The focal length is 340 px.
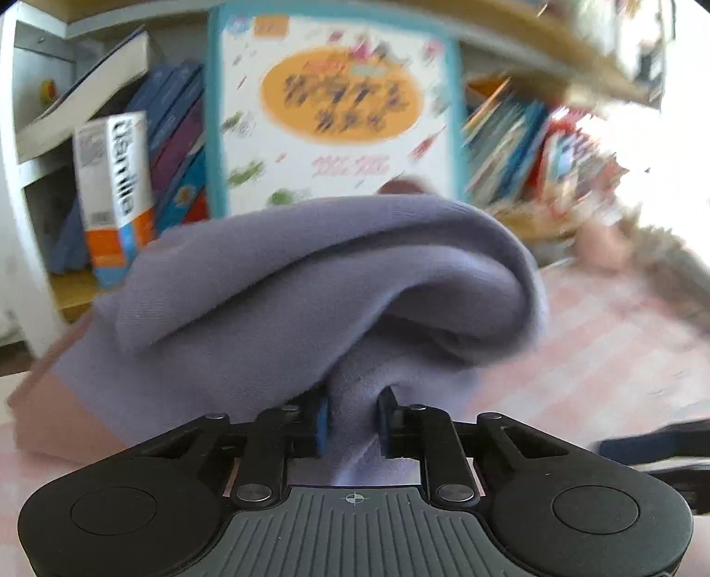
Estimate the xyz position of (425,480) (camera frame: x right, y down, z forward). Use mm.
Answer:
(15, 40, 63)

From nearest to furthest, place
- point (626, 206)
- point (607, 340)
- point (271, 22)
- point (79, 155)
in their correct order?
point (79, 155) < point (271, 22) < point (607, 340) < point (626, 206)

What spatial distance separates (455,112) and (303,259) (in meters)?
0.273

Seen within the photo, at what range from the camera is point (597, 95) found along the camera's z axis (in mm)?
436

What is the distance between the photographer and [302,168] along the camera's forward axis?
262 millimetres

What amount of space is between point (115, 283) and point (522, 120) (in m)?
0.528

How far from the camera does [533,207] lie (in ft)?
1.447

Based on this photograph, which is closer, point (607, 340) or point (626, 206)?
point (607, 340)

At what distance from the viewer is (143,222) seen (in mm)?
253

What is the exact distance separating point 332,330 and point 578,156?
57.8 centimetres

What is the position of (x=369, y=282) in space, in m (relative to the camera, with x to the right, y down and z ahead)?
(0.005, -0.002, 0.115)

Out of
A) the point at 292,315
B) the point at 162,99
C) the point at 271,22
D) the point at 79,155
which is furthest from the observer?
the point at 162,99

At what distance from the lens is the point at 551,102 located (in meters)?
0.433

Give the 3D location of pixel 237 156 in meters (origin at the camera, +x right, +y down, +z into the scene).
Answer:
(-0.089, -0.102, 0.240)

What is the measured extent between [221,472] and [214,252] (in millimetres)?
83

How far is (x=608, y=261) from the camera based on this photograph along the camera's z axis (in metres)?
0.405

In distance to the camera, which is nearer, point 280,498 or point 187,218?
point 280,498

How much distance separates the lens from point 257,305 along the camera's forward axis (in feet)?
0.421

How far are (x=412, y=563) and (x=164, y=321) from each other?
129 mm

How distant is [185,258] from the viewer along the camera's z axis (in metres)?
0.128

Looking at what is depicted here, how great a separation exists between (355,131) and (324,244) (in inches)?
7.52

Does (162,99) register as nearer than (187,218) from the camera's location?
Yes

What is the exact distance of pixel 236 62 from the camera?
219mm
